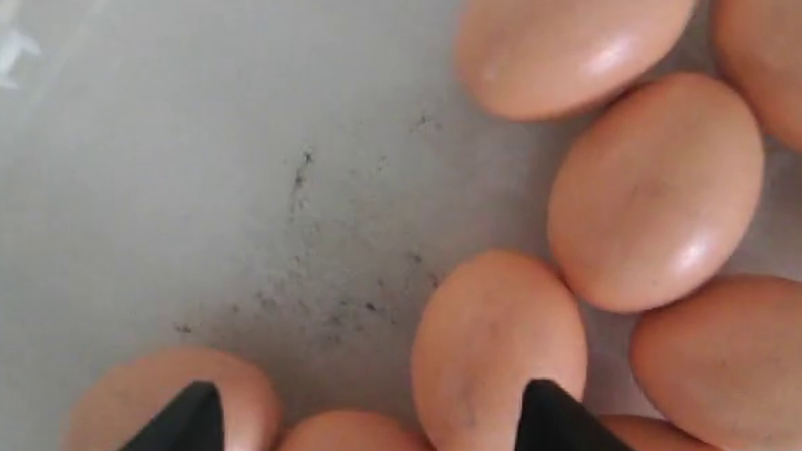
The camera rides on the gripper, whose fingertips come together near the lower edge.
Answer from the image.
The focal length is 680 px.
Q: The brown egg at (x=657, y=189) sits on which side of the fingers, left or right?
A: right
